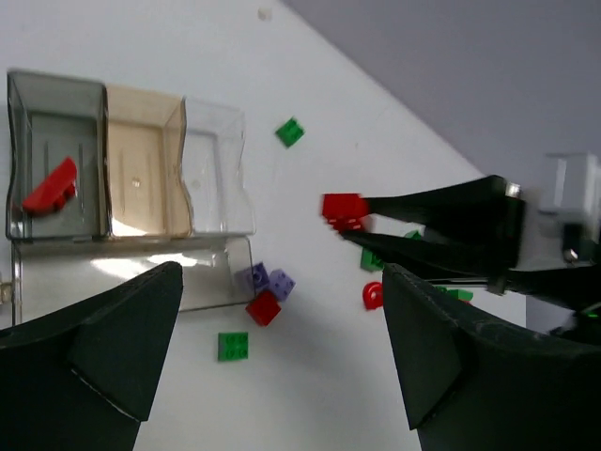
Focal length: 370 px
Q1. To stop the red lego at 49,197 from being pushed sideways into the green lego at 291,132, which side of the red lego at 49,197 should a stopper go on, left or right, as the camera sees it?
A1. right

Q2. Should a hand pushing the red lego at 49,197 toward the gripper rest on its right side, camera's view?
A2. no

